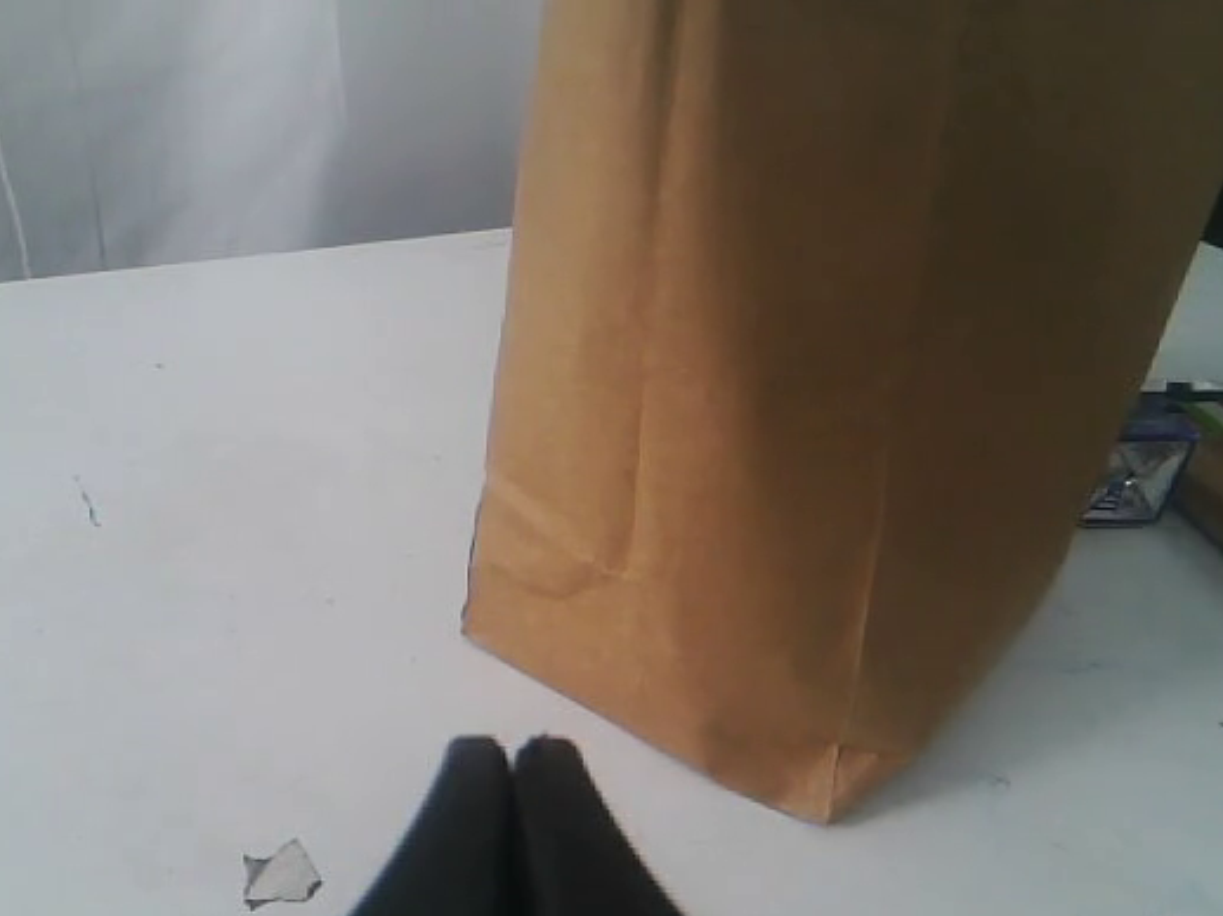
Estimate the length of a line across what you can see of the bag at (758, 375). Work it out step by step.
True span ≈ 16.1 cm
Edge pixels: (502, 344), (1123, 421)
Span in pixels = √((1123 − 502)² + (421 − 344)²) = 626 px
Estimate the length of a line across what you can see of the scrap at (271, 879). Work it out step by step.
True span ≈ 1.9 cm
Edge pixels: (243, 889), (315, 864)
Span in pixels = √((315 − 243)² + (889 − 864)²) = 76 px
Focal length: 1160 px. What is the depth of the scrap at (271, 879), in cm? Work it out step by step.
Distance from the camera = focal length × true span ÷ span in pixels = 1160 × 1.9 ÷ 76 = 29.0 cm
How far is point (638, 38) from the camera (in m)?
0.253
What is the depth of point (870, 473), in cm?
28.5
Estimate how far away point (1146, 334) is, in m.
0.282
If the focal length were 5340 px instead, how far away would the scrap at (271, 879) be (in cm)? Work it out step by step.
Distance from the camera = focal length × true span ÷ span in pixels = 5340 × 1.9 ÷ 76 = 133.5 cm
